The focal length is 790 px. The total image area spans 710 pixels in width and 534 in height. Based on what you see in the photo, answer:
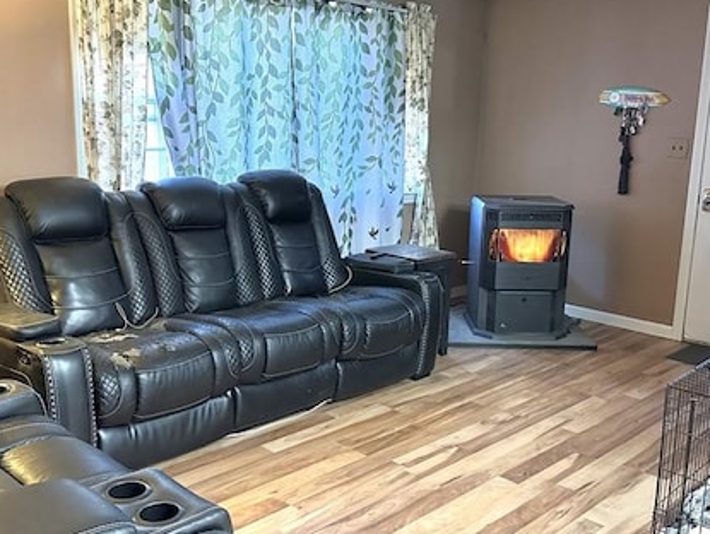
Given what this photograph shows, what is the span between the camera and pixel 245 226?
4.09m

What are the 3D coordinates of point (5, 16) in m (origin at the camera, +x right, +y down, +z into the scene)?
(-1.53, -1.10, 3.51)

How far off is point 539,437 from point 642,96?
2.33 m

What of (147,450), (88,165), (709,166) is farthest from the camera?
(709,166)

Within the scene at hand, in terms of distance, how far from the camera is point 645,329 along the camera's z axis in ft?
17.2

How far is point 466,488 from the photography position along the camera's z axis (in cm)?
307

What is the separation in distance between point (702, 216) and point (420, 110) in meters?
1.93

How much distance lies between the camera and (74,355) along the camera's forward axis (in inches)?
114

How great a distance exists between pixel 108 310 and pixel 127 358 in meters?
0.54

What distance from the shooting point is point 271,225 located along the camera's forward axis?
4199mm

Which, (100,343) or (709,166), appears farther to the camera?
(709,166)

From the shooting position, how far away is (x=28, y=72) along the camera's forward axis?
143 inches

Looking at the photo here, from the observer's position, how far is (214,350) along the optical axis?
128 inches

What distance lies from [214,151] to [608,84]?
2710 mm

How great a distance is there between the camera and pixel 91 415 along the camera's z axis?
2.93 metres

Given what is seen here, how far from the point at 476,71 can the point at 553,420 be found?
303 centimetres

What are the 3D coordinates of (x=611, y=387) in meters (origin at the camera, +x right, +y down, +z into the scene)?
(1.39, 0.65, 4.22)

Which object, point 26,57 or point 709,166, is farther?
point 709,166

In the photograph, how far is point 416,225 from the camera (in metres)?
5.46

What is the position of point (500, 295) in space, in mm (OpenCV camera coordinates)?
(916, 178, 4929)

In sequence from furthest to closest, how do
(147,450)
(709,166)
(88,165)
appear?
(709,166)
(88,165)
(147,450)

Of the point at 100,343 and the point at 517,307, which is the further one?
the point at 517,307

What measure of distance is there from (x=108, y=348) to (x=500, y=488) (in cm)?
164
